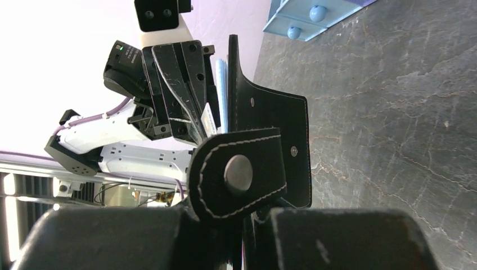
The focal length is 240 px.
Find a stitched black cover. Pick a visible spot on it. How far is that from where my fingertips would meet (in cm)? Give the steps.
Where the fingertips would meet: pixel (234, 163), depth ≈ 15.0 cm
Stitched black cover: pixel (224, 144), depth ≈ 6.4 cm
Forward = object depth − fingertip depth = 6.4 − 15.0 = -8.6 cm
Right of the fingertips ≈ -0.2 cm
Down from the fingertips ≈ -1.4 cm
Distance = √(forward² + right² + down²) = √((-8.6)² + (-0.2)² + (-1.4)²) = 8.7 cm
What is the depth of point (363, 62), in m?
0.248
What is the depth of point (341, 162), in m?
0.258
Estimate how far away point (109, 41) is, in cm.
73.2
